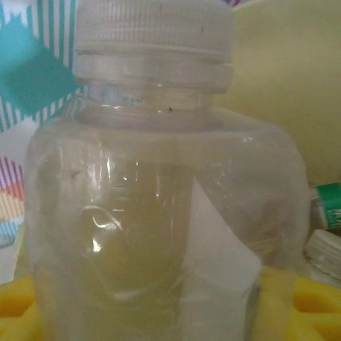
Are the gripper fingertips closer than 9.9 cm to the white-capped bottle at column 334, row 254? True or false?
false
